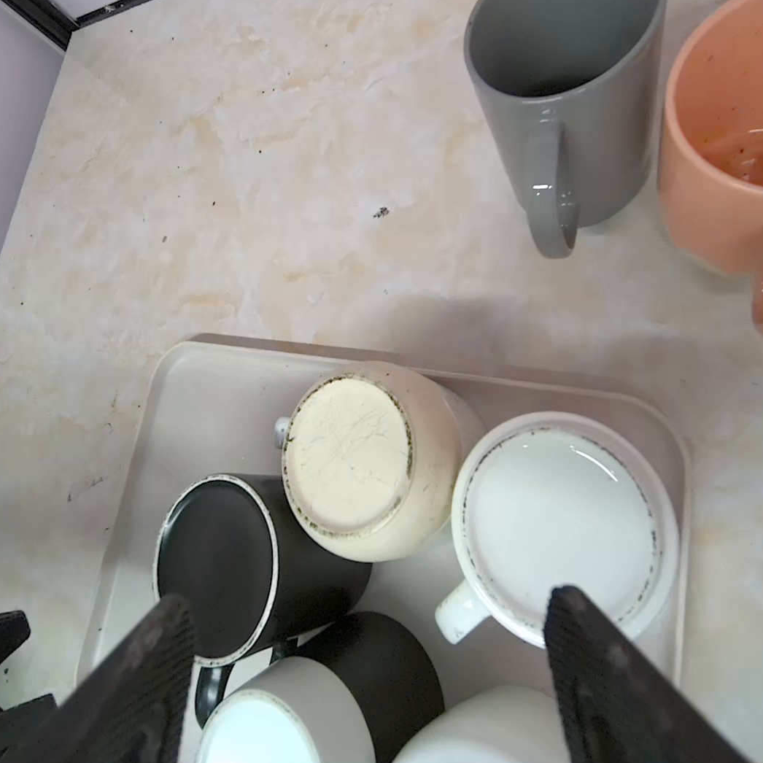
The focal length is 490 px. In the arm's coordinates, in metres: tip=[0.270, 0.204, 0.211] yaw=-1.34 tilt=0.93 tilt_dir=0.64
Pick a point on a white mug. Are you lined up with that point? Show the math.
White mug: pixel (560, 520)
Going straight down, the gripper lands at: (500, 572)
Offset right in the picture ≈ 0.025 m
Offset up in the picture ≈ 0.018 m
Picture right, in the arm's axes = (cos(yaw), sin(yaw)) = (cos(-1.34), sin(-1.34)) = (0.229, -0.973)
Picture up, in the arm's axes = (-sin(yaw), cos(yaw)) = (0.973, 0.229)
Move = offset right * picture right + offset up * picture up = 0.025 * (0.229, -0.973) + 0.018 * (0.973, 0.229) = (0.023, -0.020) m
Target = tip + move = (0.270, 0.204) + (0.023, -0.020) = (0.293, 0.184) m
Distance to move = sqrt(0.023^2 + (-0.020)^2) = 0.030 m
Lined up (within 0.02 m)? 0.030 >= 0.02, so no
